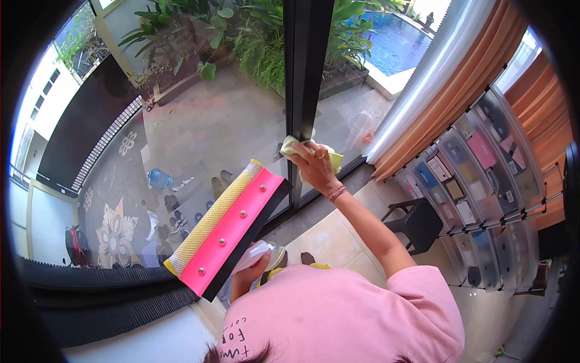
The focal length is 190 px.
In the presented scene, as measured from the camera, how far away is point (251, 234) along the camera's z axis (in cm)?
27.7

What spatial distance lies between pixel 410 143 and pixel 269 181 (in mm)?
1054

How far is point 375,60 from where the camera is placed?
248.1cm

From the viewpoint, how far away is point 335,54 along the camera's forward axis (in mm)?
1926

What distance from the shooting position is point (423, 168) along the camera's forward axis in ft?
3.435

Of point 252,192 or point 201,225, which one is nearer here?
point 201,225

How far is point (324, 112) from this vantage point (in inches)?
87.27

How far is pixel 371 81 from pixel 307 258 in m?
2.461

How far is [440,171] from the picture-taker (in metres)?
0.904

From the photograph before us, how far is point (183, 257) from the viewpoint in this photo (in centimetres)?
22.6

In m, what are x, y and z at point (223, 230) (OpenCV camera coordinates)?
(-0.113, 0.068, 0.277)

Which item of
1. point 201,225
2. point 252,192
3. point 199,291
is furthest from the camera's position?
point 252,192

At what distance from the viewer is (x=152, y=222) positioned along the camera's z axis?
1842 millimetres

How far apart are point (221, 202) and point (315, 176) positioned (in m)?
0.240

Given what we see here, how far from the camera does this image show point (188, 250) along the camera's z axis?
0.233 metres

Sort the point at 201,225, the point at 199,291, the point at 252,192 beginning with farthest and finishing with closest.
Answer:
the point at 252,192, the point at 201,225, the point at 199,291

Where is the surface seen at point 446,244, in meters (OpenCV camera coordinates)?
(1.344, 0.493, 1.169)

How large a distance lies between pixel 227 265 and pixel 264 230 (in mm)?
1097

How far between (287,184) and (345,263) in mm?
1170

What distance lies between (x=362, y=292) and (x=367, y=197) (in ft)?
4.284

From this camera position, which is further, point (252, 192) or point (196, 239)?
point (252, 192)

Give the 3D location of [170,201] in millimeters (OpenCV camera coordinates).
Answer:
(-1453, 155, 1828)
